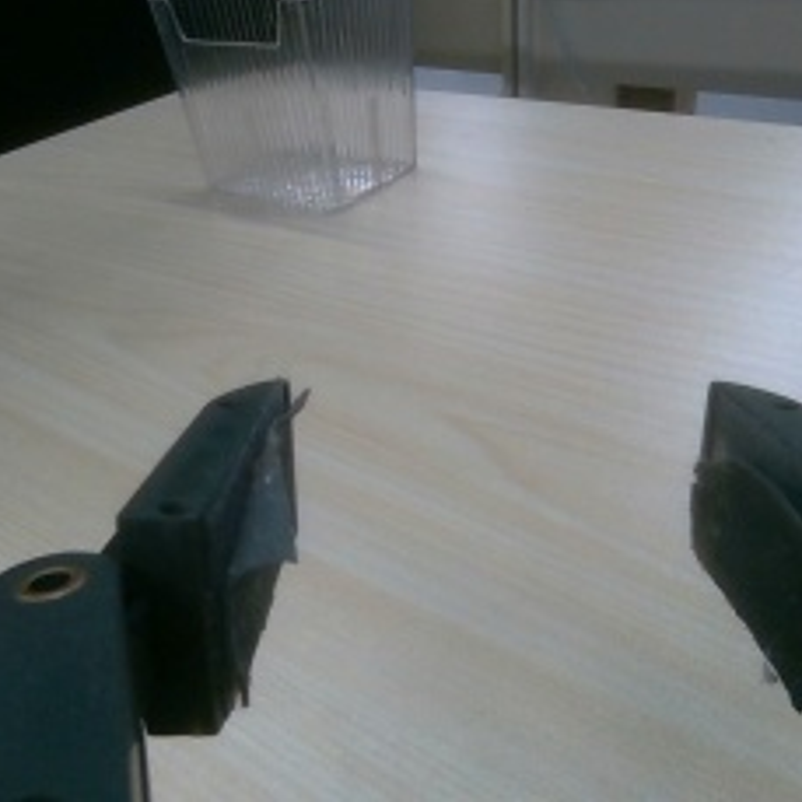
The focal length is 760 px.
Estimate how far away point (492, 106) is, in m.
0.535
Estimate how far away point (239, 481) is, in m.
0.078
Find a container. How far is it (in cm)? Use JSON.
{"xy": [285, 33], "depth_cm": 35.0}
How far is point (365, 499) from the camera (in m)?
0.231
